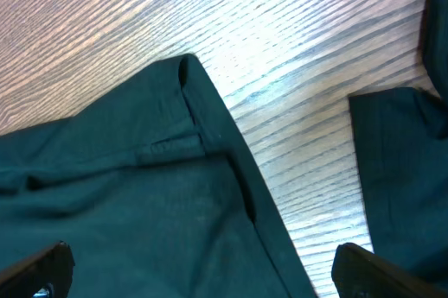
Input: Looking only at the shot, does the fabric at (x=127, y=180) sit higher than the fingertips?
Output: yes
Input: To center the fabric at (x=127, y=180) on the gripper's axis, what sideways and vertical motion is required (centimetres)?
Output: left by 7.1, then down by 5.9
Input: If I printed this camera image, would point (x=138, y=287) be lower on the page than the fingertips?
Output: yes
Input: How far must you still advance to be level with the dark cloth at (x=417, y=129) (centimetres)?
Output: 10.6
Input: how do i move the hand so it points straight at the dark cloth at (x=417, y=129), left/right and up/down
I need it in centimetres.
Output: right by 14.4, then up by 0.9
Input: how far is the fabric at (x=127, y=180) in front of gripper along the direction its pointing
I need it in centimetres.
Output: 15.6
